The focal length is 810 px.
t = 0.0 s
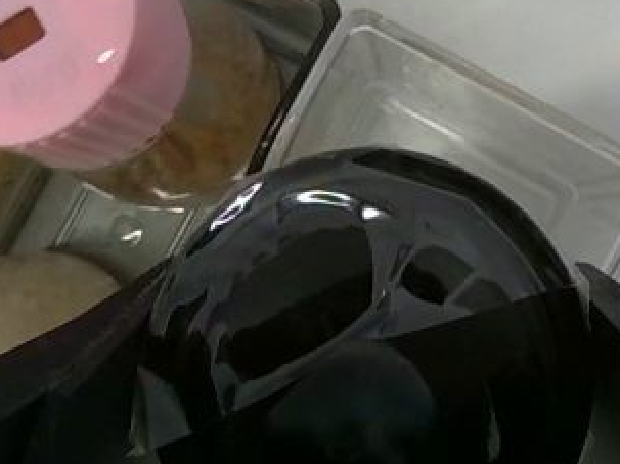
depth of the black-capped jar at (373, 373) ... 107 mm
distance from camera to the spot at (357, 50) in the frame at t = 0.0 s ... 220 mm
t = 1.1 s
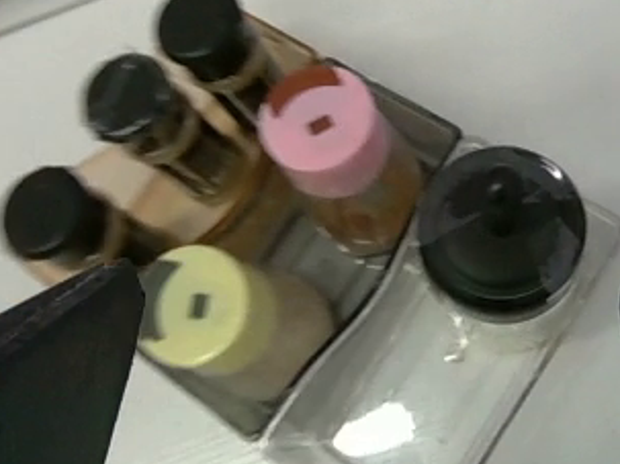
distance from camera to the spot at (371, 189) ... 338 mm
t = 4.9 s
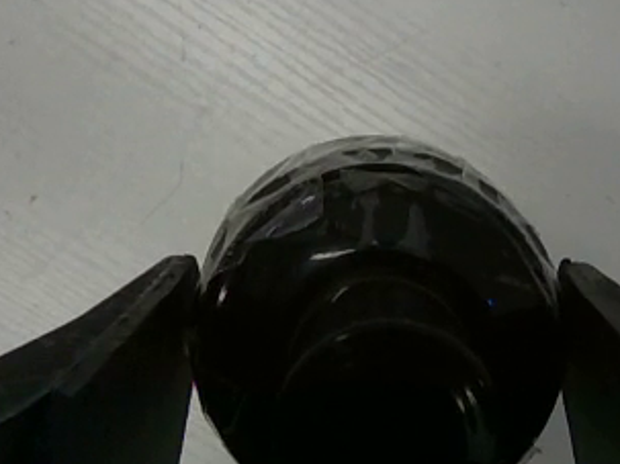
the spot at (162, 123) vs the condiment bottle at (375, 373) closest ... the condiment bottle at (375, 373)
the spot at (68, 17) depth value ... 226 mm
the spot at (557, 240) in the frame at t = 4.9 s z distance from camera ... 220 mm
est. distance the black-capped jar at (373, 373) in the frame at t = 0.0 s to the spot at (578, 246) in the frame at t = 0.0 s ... 143 mm
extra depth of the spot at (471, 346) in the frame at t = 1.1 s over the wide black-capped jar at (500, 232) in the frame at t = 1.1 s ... 109 mm
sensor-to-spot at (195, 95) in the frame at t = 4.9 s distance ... 225 mm
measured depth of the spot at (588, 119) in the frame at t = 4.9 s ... 217 mm
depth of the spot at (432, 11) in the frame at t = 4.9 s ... 219 mm
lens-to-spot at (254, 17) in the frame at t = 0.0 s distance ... 191 mm
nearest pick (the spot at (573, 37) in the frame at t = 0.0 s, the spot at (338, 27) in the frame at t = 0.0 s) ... the spot at (338, 27) in the frame at t = 0.0 s
